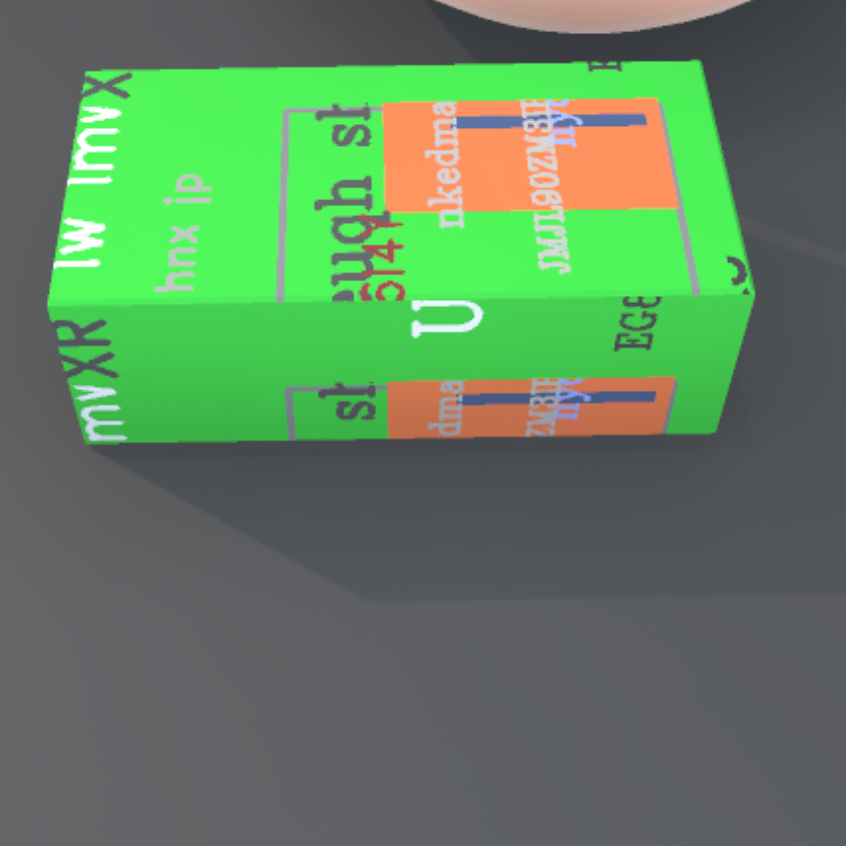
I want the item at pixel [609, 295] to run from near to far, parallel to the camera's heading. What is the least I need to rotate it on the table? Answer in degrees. 87°
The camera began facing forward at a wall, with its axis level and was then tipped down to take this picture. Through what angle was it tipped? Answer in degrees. 54°
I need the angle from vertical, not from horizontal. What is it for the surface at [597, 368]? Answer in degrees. 0°
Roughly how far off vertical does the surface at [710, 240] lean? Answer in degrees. 90°
